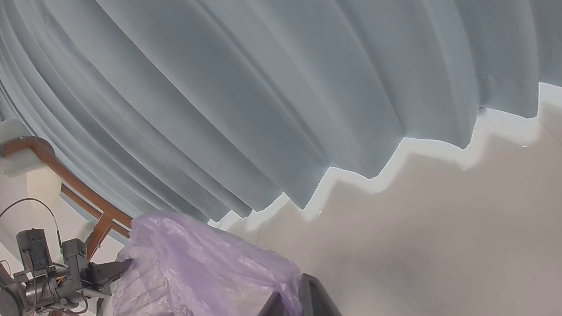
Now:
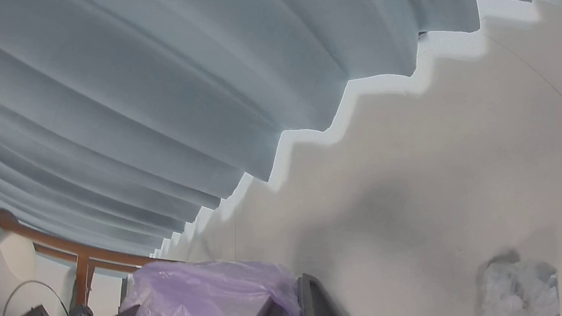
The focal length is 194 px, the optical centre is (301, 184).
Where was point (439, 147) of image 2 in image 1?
[473, 222]
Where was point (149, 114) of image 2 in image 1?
[219, 115]
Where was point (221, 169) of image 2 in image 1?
[263, 183]
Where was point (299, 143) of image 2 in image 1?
[342, 182]
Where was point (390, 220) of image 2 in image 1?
[411, 279]
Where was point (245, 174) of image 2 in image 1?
[282, 194]
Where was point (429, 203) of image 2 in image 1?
[451, 272]
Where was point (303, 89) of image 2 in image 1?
[362, 135]
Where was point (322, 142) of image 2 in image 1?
[365, 188]
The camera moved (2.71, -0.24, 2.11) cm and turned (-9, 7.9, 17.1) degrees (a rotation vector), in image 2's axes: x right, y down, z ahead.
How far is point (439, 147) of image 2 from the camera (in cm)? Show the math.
Match in image 1: (473, 222)
Lens distortion: too large to triangulate
Depth ~ 27.0 cm
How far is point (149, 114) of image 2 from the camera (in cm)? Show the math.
Match in image 1: (219, 115)
Lens distortion: too large to triangulate
Depth ~ 28.3 cm
